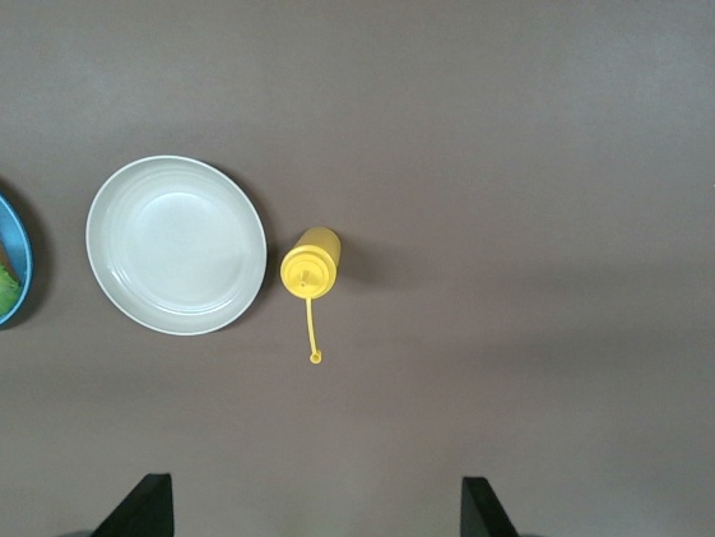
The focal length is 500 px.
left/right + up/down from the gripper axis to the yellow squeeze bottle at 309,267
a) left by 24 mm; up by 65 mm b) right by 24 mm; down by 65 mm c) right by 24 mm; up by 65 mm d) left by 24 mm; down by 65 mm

a)

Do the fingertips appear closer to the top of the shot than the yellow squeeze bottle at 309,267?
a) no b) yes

a)

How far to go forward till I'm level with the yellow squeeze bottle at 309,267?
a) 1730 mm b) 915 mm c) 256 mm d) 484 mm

c)

